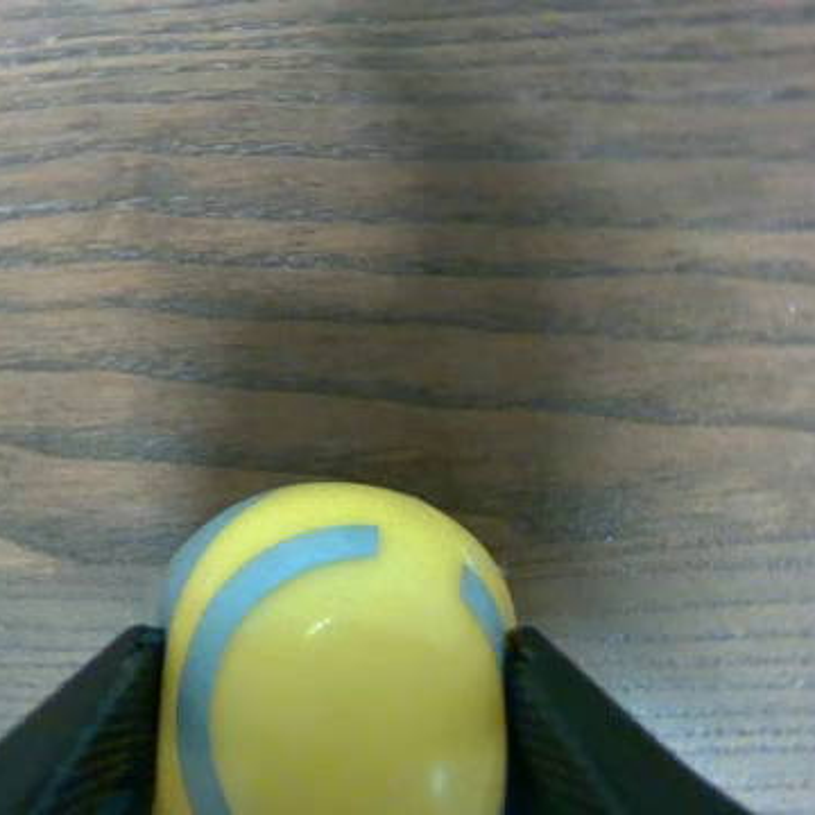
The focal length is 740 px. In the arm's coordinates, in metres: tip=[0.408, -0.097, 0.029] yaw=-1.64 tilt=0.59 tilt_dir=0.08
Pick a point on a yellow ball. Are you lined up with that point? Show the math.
Yellow ball: pixel (342, 614)
Spot straight below the gripper: (314, 670)
Gap right in the image: about 0.004 m
Gap up in the image: about 0.009 m
Image right, in the arm's axes = (cos(yaw), sin(yaw)) = (cos(-1.64), sin(-1.64)) = (-0.069, -0.998)
Image up, in the arm's axes = (-sin(yaw), cos(yaw)) = (0.998, -0.069)
Move = gap right * image right + gap up * image up = 0.004 * (-0.069, -0.998) + 0.009 * (0.998, -0.069) = (0.009, -0.005) m
Goal = tip + move = (0.408, -0.097) + (0.009, -0.005) = (0.417, -0.102) m
Length of the move = sqrt(0.009^2 + (-0.005)^2) = 0.010 m
Lined up (within 0.02 m)? 0.010 < 0.02, so yes
